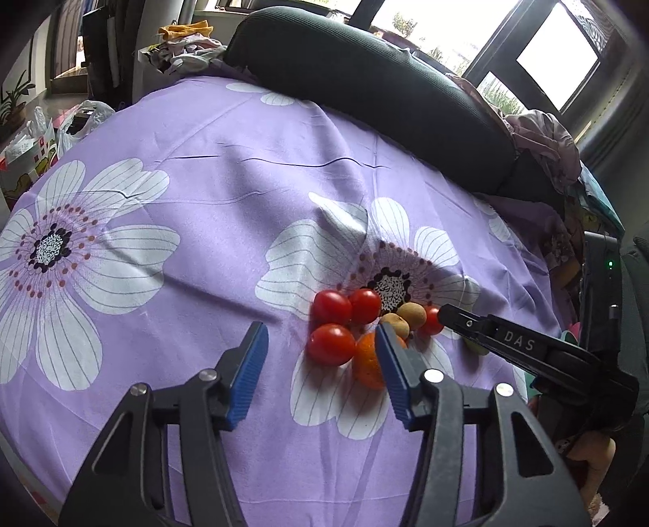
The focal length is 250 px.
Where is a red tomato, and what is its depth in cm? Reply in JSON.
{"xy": [332, 344], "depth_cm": 15.3}
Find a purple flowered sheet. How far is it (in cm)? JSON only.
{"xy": [203, 215], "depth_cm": 18.8}
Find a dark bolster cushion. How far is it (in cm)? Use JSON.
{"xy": [300, 54], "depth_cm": 37.5}
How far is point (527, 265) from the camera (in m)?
0.42
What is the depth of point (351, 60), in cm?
38.1
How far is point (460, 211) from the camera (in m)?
0.40
